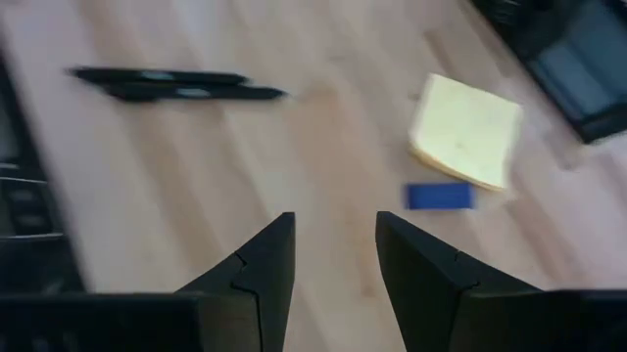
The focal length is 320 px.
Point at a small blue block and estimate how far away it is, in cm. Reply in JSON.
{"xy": [429, 196], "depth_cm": 23.4}
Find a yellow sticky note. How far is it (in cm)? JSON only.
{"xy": [464, 130], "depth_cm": 24.8}
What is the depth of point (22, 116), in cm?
24.9
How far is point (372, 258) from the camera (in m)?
0.234
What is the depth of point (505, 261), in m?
0.234
